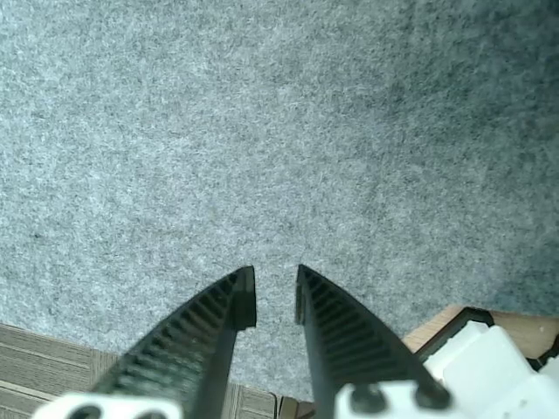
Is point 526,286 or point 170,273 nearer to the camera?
point 526,286

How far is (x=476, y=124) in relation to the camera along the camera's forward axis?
0.670ft

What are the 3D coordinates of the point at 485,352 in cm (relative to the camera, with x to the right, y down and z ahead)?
(10.2, 7.0, 19.5)

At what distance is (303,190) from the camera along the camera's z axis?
0.753 ft

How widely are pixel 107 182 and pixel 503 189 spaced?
9.15 inches

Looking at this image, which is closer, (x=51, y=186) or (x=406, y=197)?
(x=406, y=197)

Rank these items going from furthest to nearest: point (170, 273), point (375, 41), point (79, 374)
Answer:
1. point (79, 374)
2. point (170, 273)
3. point (375, 41)

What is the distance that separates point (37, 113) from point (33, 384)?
1.384 metres

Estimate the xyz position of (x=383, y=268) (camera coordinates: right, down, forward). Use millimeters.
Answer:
(62, 34, 232)

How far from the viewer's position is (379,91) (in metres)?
0.209

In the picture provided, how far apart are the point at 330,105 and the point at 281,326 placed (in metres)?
0.141

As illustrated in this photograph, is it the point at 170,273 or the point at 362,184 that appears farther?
the point at 170,273

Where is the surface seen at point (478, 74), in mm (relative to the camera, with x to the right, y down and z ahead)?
(100, -68, 198)

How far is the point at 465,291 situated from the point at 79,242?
245mm

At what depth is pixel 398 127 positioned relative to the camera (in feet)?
0.693

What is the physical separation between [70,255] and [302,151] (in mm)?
176

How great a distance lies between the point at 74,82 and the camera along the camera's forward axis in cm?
24.0

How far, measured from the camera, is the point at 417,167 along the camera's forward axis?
0.214 meters

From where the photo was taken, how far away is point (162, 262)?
0.260m

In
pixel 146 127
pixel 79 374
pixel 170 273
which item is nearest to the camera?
pixel 146 127

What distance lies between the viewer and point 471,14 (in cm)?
19.2

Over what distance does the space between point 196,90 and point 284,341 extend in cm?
16.6

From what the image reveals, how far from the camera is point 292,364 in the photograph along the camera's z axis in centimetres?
26.1
